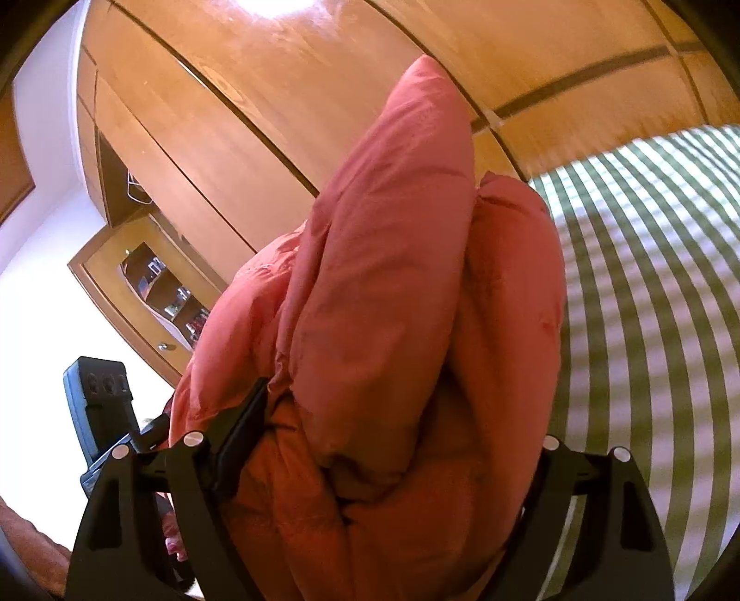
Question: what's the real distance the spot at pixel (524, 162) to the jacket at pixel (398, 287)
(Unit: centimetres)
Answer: 45.4

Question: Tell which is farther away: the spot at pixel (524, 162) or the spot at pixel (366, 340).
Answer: spot at pixel (524, 162)

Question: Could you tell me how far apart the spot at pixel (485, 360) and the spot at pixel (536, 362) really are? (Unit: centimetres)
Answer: 1.4

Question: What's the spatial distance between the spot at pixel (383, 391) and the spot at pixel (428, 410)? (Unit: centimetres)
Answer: 1.5

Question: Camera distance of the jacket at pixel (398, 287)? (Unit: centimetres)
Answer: 7.0

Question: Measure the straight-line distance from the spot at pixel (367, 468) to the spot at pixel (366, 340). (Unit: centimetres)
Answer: 3.7

